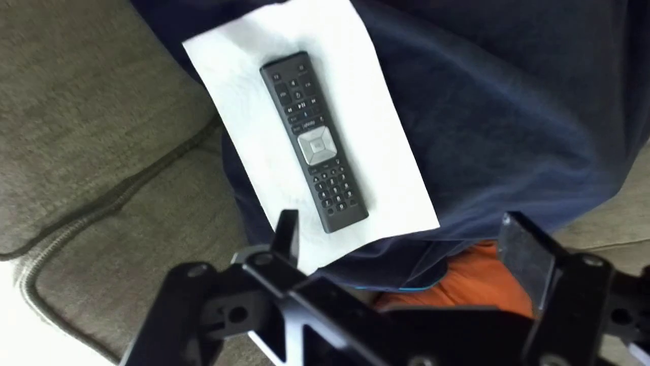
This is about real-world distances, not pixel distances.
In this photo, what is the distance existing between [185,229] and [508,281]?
622 mm

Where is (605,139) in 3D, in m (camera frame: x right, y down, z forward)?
(0.291, -0.047, 0.391)

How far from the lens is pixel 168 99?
42.1 cm

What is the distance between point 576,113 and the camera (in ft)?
1.224

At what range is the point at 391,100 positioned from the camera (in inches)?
14.88

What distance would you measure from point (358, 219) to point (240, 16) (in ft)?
0.787

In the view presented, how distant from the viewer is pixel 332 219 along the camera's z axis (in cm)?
41.0

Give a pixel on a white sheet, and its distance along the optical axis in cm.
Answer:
[376, 153], 39.7 cm

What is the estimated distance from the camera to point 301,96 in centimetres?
37.5

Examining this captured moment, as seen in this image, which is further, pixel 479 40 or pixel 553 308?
pixel 479 40

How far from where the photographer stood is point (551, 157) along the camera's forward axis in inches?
15.42

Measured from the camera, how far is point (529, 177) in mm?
403

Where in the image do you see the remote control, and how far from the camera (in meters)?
(317,145), 0.386 meters

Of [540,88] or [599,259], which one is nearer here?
[599,259]

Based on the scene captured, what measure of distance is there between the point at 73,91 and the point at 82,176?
8.1 cm

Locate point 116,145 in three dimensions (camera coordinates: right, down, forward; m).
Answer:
(-0.219, -0.040, 0.385)

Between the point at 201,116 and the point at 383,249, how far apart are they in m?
0.286

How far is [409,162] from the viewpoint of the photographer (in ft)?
1.284

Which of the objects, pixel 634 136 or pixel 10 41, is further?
pixel 634 136
